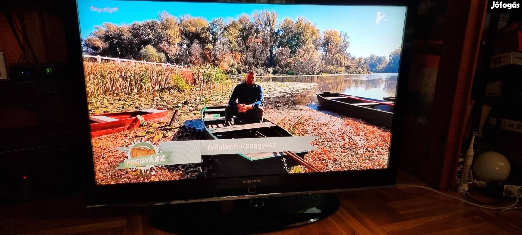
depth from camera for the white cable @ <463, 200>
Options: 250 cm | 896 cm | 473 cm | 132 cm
132 cm
